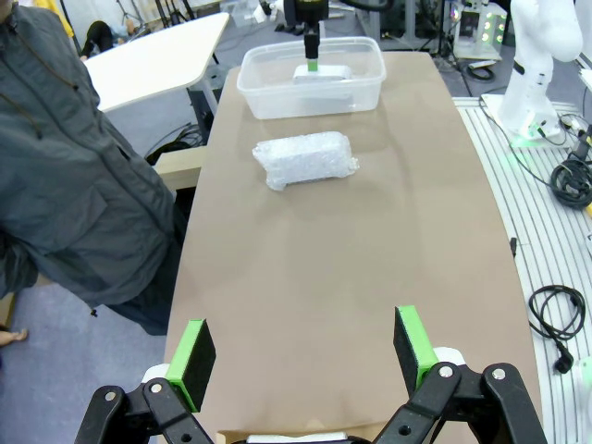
<question>is the spot at [293, 310] closer than 40 in to the camera
A: No
B: Yes</question>
<answer>B: Yes</answer>
<question>What is the depth value of the spot at [89, 174]?
A: 44.5 in
B: 19.6 in
C: 29.5 in
D: 67.0 in</question>
<answer>B: 19.6 in</answer>
<question>Quick check: how far is the spot at [12, 204] from the spot at [89, 174]?
A: 3.5 in
B: 10.2 in
C: 6.0 in
D: 2.0 in</question>
<answer>C: 6.0 in</answer>
<question>Give the 3D distance separating the spot at [570, 362] and the spot at [268, 254].
A: 49.1 in
B: 24.8 in</question>
<answer>B: 24.8 in</answer>
<question>In terms of distance from the camera, does the spot at [268, 254] exceed the spot at [504, 66]?
A: No
B: Yes</question>
<answer>A: No</answer>
<question>how far is the spot at [187, 207] from the spot at [504, 66] in real life
A: 224.9 in
B: 105.0 in
C: 49.0 in</question>
<answer>B: 105.0 in</answer>
